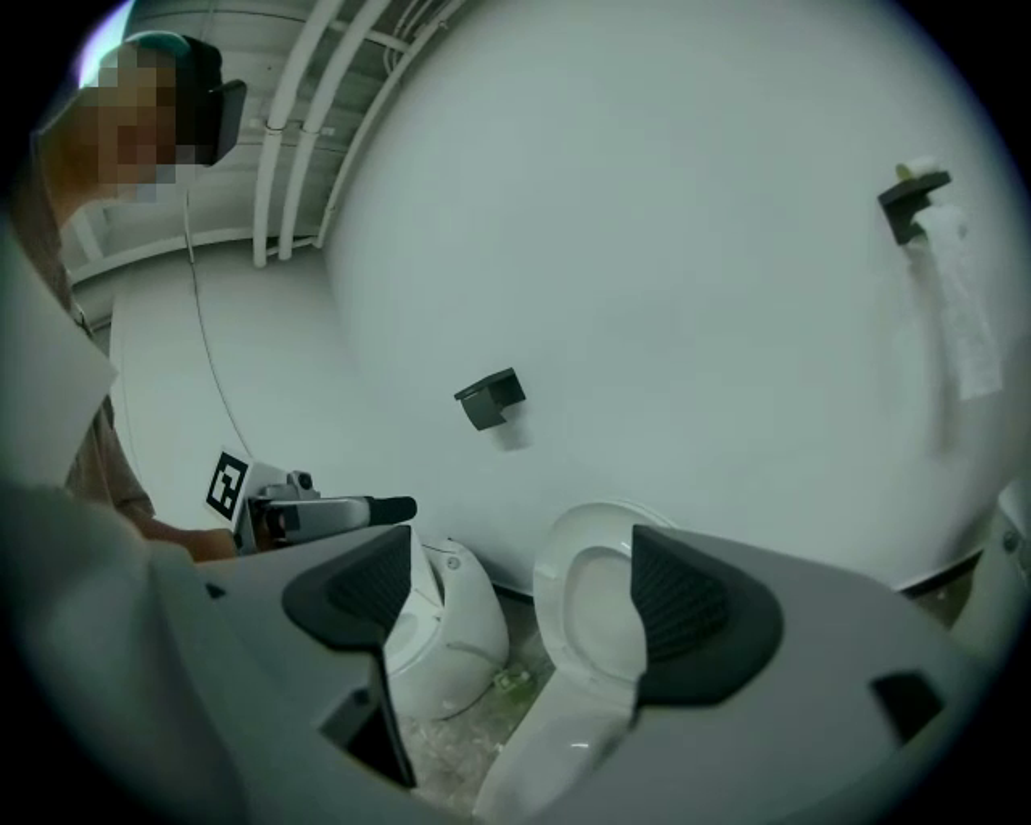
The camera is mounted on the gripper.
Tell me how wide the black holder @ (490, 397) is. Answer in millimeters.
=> 176 millimeters
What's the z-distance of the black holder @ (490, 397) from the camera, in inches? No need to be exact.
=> 25 inches
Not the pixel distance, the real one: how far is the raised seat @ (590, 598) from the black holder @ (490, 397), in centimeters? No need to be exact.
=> 50 centimeters
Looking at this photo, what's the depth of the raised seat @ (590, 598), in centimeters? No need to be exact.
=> 37 centimeters
